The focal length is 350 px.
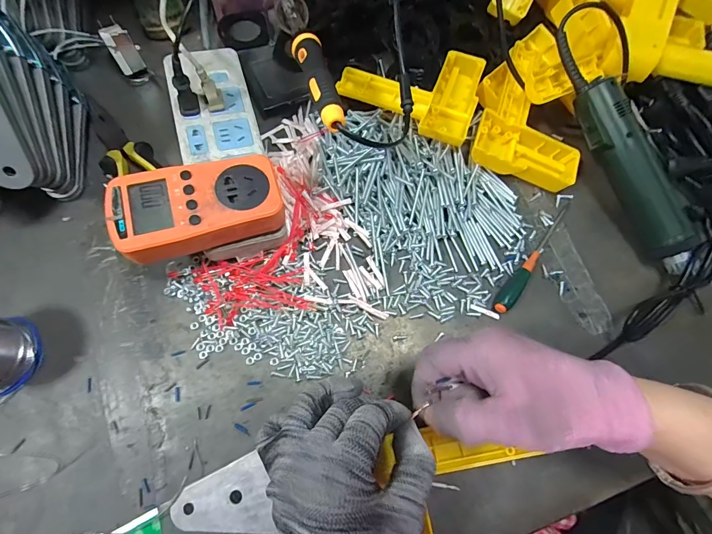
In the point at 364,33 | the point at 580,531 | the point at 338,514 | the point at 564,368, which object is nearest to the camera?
the point at 338,514

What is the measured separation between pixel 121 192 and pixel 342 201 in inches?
7.27

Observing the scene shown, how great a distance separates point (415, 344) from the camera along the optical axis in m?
0.33

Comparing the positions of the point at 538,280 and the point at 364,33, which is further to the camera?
the point at 364,33

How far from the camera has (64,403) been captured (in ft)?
0.97

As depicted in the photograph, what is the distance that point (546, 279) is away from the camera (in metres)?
0.36

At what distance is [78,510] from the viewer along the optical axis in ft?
0.90

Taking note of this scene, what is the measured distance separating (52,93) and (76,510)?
35.9 centimetres

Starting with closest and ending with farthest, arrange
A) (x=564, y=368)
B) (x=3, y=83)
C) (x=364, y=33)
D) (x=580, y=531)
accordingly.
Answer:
(x=564, y=368), (x=3, y=83), (x=580, y=531), (x=364, y=33)

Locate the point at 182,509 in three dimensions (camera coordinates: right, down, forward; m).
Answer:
(-0.131, 0.183, 0.266)

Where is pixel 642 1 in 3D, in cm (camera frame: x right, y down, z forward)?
(30.4, -28.2, 37.4)

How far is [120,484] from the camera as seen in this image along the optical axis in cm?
27.9

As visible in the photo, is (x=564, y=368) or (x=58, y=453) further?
(x=58, y=453)

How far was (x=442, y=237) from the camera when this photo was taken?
0.35m

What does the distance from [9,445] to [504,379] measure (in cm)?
38.0

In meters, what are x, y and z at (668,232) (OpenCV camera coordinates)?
(0.309, -0.034, 0.348)

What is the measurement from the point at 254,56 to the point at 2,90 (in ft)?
0.74

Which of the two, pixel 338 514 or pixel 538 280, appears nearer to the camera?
pixel 338 514

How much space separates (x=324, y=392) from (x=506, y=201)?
0.906 feet

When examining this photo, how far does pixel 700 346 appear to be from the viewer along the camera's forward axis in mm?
347

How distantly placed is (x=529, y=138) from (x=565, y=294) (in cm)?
17.1

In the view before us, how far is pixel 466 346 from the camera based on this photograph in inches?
9.12

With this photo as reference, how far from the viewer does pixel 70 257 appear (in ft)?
1.09
